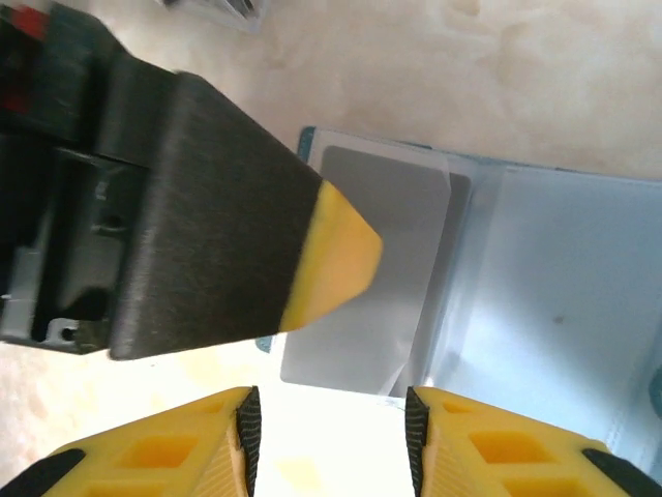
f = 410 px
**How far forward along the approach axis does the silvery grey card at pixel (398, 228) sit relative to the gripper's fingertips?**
7.7 cm from the fingertips.

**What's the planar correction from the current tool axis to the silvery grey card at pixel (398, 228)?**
2.6 cm right and 1.3 cm up, roughly.

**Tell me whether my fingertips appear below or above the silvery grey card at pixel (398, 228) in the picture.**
The fingertips appear below the silvery grey card at pixel (398, 228) in the picture.

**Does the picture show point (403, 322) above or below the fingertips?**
In the picture, point (403, 322) is above the fingertips.

